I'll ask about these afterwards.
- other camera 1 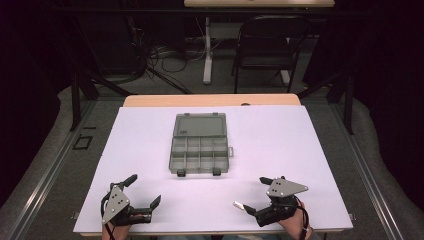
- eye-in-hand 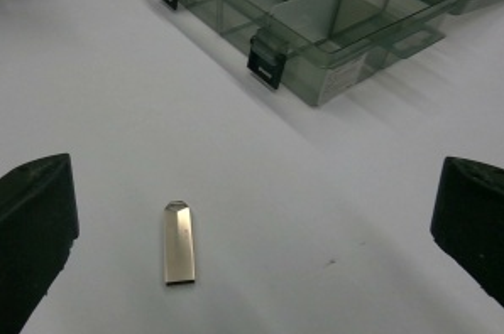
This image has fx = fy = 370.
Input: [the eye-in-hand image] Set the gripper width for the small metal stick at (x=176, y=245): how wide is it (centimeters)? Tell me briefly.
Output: My estimate is 1.3 cm.
